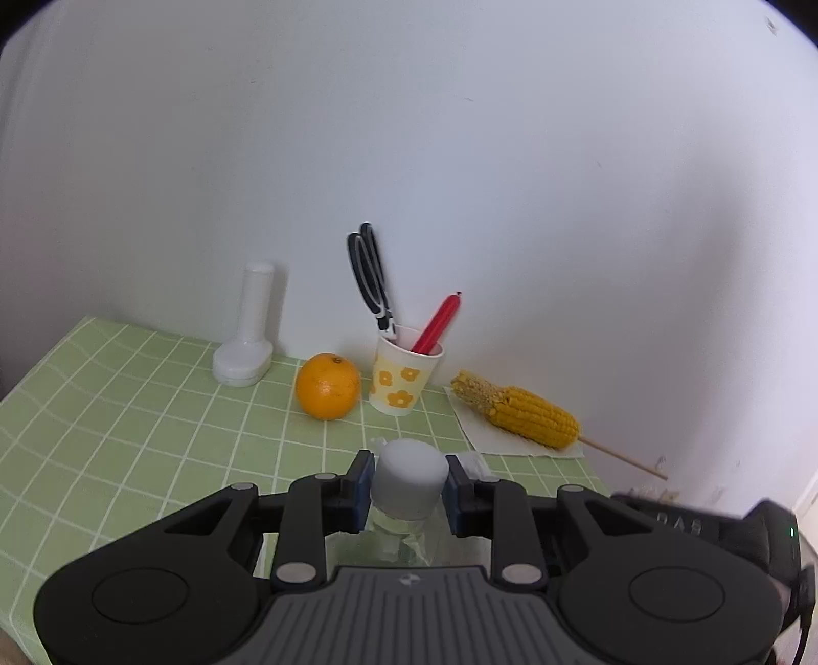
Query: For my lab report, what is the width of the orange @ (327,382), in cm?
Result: Looks like 6.3 cm.
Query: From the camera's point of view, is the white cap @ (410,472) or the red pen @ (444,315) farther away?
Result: The red pen, by depth.
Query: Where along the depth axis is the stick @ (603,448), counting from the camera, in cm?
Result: The depth is 61.0 cm.
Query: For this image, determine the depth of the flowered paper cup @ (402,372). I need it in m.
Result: 0.393 m or so.
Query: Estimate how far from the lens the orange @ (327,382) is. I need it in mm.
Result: 350 mm from the camera.
